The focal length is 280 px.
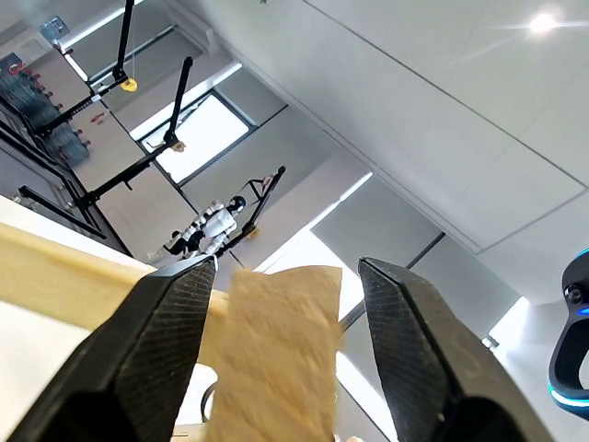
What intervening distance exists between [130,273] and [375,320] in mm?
101

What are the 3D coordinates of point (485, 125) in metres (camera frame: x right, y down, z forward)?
(1.144, -0.689, 1.676)

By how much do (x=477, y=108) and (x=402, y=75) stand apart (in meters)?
0.527

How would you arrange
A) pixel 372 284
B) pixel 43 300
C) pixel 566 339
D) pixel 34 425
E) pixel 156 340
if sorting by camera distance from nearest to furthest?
1. pixel 34 425
2. pixel 156 340
3. pixel 372 284
4. pixel 43 300
5. pixel 566 339

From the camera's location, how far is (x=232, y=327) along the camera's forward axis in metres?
0.093

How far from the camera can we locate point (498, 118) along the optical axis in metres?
1.596

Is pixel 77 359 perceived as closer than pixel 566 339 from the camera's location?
Yes

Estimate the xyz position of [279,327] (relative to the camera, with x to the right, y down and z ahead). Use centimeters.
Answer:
(-0.5, 2.7, 8.8)

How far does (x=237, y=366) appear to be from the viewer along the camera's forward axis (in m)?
0.084

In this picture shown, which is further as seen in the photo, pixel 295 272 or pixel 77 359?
pixel 295 272

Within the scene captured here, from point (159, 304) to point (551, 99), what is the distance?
194.3 cm

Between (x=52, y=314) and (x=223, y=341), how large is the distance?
3.38 inches

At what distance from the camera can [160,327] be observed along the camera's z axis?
0.064 meters

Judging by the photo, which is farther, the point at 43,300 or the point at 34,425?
the point at 43,300

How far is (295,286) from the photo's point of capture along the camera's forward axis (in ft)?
0.320

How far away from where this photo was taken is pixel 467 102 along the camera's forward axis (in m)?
1.676

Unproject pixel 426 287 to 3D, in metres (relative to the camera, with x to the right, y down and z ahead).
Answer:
(0.033, 0.012, 0.070)

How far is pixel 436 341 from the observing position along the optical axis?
5.6cm

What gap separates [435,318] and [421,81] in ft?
7.124

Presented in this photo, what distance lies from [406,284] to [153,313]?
6.0 centimetres

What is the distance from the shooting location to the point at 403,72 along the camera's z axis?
1.851 metres

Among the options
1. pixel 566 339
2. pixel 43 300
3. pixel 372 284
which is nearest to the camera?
pixel 372 284

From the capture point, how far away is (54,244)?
0.120 meters
